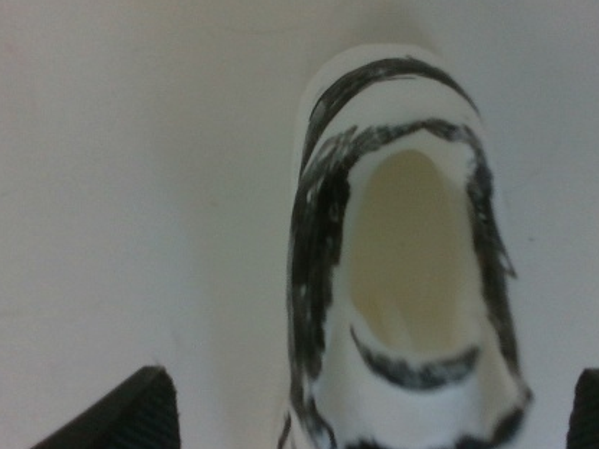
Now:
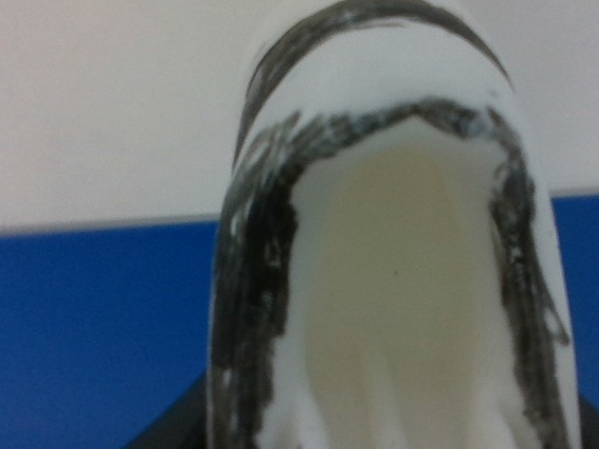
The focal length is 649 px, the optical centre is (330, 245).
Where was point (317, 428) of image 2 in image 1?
moved
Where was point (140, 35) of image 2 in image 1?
out of view
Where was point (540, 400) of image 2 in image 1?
on the gripper
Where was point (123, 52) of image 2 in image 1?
out of view
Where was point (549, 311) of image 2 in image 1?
moved
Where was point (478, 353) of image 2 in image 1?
moved
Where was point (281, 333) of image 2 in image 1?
moved
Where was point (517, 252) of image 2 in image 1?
moved
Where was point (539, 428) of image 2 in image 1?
on the gripper
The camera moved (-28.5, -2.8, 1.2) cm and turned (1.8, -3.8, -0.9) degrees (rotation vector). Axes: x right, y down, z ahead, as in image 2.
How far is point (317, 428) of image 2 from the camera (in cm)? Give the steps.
Match in image 1: it moved, so can't triangulate
Depth by eye ≈ 7.6 cm
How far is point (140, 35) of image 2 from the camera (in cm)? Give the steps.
Match in image 1: out of view, so can't triangulate
Depth by eye ≈ 15.3 cm
